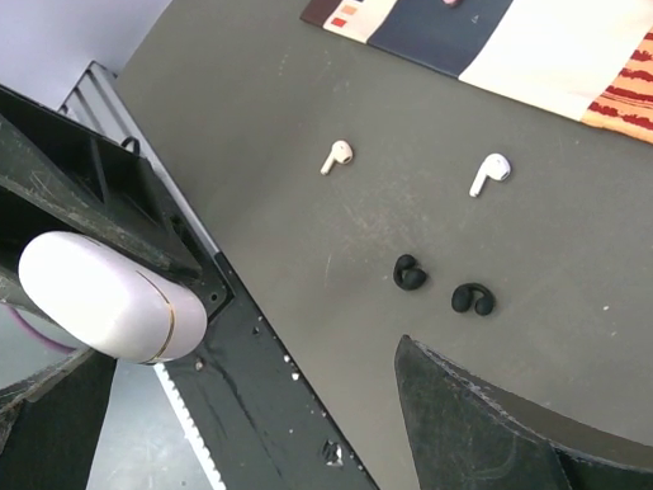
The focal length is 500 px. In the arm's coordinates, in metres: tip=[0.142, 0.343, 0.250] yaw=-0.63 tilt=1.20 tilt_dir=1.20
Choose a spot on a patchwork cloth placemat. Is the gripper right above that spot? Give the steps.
Patchwork cloth placemat: at (576, 46)
Where the gripper would land: (447, 382)
Gap right in the picture ≈ 0.105 m
Gap up in the picture ≈ 0.215 m
Picture right, in the arm's axes = (cos(yaw), sin(yaw)) = (cos(-0.63), sin(-0.63)) = (0.808, -0.589)
Picture up, in the arm's axes = (-sin(yaw), cos(yaw)) = (0.589, 0.808)
Move = gap right * picture right + gap up * picture up = 0.105 * (0.808, -0.589) + 0.215 * (0.589, 0.808) = (0.211, 0.112) m
Goal = tip + move = (0.142, 0.343) + (0.211, 0.112) = (0.353, 0.455) m
Length of the move = sqrt(0.211^2 + 0.112^2) = 0.239 m
Lined up (within 0.02 m)? 0.239 >= 0.02, so no
